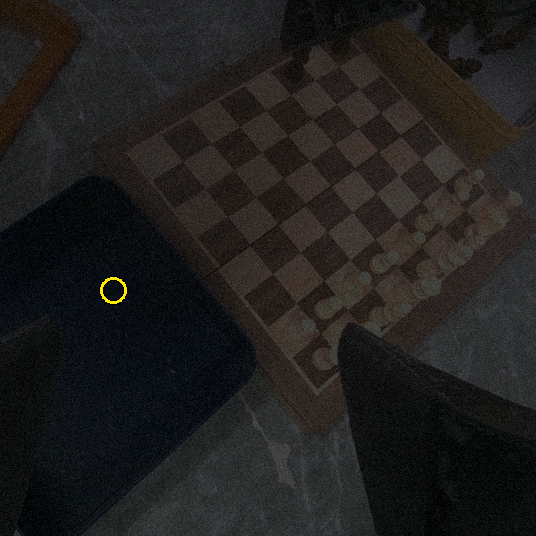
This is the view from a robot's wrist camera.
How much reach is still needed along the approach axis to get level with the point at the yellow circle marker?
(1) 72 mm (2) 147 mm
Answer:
(2) 147 mm
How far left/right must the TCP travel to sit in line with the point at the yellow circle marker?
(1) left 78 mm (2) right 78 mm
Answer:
(1) left 78 mm
